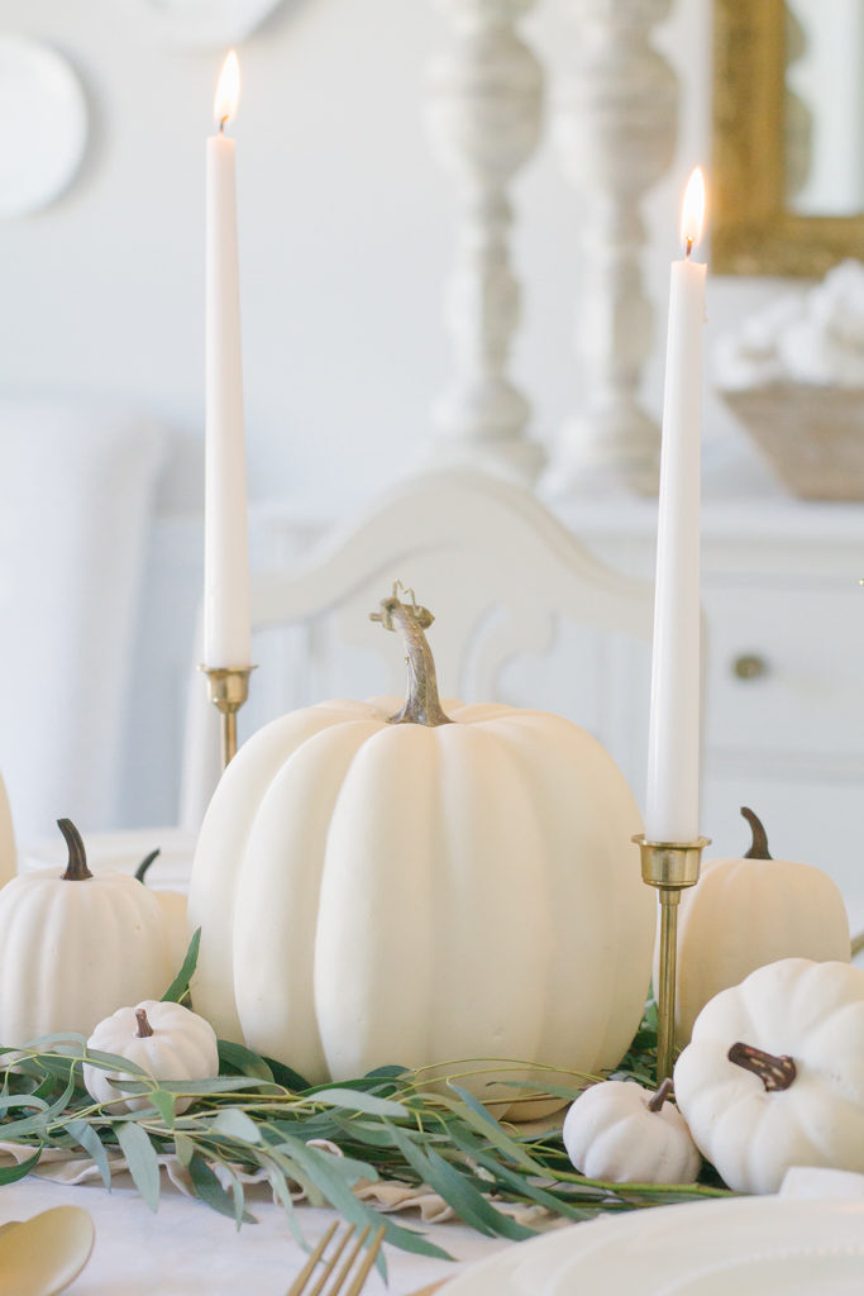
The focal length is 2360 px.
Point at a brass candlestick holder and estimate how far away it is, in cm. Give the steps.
Pixel: (669, 886)
Edge pixels: (659, 1081), (672, 843)
Size in pixels = √((672 - 659)² + (1081 - 843)²) = 238 px
Physical size ≈ 10.2 cm
Depth = focal length × physical size / size in pixels = 2360 × 10.2 / 238 = 101.1 cm
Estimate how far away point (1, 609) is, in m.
2.956
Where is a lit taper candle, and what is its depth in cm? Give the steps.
Pixel: (677, 557)
Edge pixels: (671, 838), (697, 168)
Size in pixels = √((697 - 671)² + (838 - 168)²) = 671 px
Physical size ≈ 28.6 cm
Depth = focal length × physical size / size in pixels = 2360 × 28.6 / 671 = 100.6 cm
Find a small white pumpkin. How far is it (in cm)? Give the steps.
Pixel: (753, 923)
Edge pixels: (654, 982), (825, 873)
Size in pixels = √((825 - 654)² + (982 - 873)²) = 203 px
Physical size ≈ 9.5 cm
Depth = focal length × physical size / size in pixels = 2360 × 9.5 / 203 = 110.4 cm
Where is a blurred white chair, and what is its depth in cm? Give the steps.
Pixel: (472, 604)
Edge pixels: (200, 658), (650, 596)
Size in pixels = √((650 - 200)² + (658 - 596)²) = 454 px
Physical size ≈ 41.0 cm
Depth = focal length × physical size / size in pixels = 2360 × 41.0 / 454 = 213.1 cm
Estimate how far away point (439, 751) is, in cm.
107.7
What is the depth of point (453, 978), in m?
1.042
